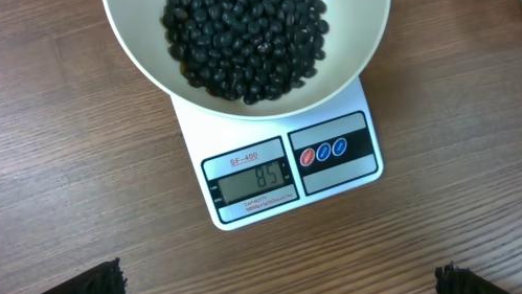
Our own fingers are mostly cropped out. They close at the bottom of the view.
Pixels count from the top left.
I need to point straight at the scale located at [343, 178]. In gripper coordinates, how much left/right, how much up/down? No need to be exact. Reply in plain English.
To center the scale located at [343, 178] on the tool axis, the gripper moves 5 cm to the right and 7 cm down.
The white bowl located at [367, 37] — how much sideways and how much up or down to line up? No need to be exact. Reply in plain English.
The offset is 5 cm to the right and 5 cm up.
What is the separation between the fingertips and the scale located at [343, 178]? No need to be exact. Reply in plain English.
It measures 20 cm.
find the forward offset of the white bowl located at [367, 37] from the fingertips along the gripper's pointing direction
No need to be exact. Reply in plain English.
About 16 cm along the axis.
